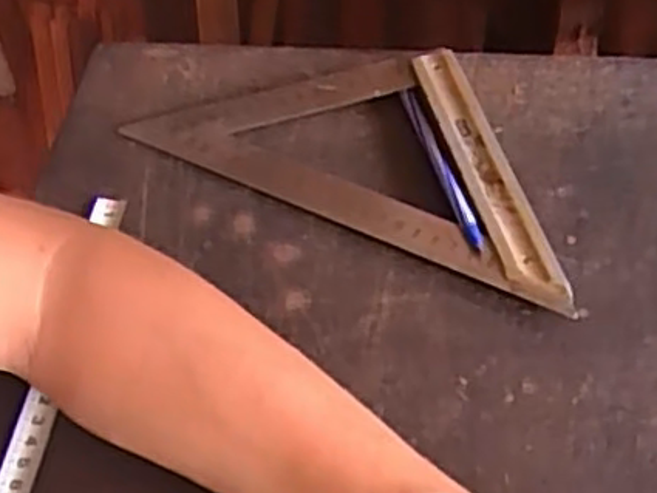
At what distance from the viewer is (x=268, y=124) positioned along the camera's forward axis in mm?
513

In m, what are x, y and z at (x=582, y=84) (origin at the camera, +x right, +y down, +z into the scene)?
(0.145, -0.093, 0.529)

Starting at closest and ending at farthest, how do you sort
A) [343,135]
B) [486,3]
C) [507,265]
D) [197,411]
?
[197,411] → [507,265] → [343,135] → [486,3]

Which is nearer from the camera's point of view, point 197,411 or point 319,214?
point 197,411

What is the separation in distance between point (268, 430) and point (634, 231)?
8.84 inches

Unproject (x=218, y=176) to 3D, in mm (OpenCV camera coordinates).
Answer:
(-58, -37, 493)

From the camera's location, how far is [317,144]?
507mm

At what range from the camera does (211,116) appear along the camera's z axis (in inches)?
20.33

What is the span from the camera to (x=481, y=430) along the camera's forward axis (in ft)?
1.307

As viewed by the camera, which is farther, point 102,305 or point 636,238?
point 636,238

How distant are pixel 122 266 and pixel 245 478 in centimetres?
9.4

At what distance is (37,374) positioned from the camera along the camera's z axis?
0.368 metres

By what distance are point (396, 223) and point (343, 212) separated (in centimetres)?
2.7

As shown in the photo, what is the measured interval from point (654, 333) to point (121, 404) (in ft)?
0.784

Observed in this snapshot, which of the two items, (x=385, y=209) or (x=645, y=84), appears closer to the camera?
(x=385, y=209)

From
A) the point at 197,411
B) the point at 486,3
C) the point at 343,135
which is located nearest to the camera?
the point at 197,411

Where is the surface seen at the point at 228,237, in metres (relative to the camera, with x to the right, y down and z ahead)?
(-0.051, -0.005, 0.470)

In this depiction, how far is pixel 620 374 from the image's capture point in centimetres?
41.0

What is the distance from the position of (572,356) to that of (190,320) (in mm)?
176

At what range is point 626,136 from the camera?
502 millimetres

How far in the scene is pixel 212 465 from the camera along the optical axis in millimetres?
354

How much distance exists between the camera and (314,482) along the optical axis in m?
0.332
